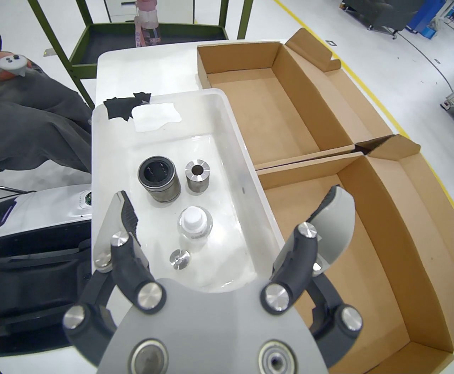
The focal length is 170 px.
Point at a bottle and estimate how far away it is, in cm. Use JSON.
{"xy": [147, 13], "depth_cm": 61.6}
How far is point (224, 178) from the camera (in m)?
0.317
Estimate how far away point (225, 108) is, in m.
0.260
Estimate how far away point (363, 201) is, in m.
0.291
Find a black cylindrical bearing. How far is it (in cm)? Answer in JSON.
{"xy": [156, 169], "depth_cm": 26.0}
